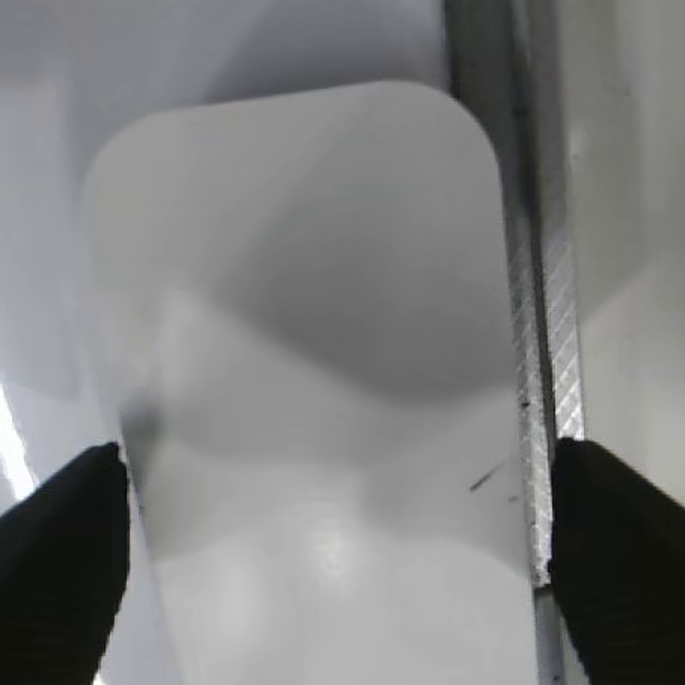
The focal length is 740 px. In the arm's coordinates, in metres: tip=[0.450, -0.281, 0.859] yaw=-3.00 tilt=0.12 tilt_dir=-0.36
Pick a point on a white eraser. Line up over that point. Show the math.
White eraser: at (311, 302)
Spot straight below the gripper: (335, 489)
Error right in the image ≈ -0.003 m
Error up in the image ≈ 0.033 m
Image right, in the arm's axes = (cos(yaw), sin(yaw)) = (cos(-3.00), sin(-3.00)) = (-0.990, -0.141)
Image up, in the arm's axes = (-sin(yaw), cos(yaw)) = (0.141, -0.990)
Move = error right × image right + error up × image up = -0.003 × (-0.990, -0.141) + 0.033 × (0.141, -0.990) = (0.008, -0.032) m
New position = tip + move = (0.450, -0.281) + (0.008, -0.032) = (0.458, -0.313) m
Distance to move = √(0.008² + (-0.032)²) = 0.033 m
Lined up before the move (within 0.02 m)? 0.033 ≥ 0.02, so no
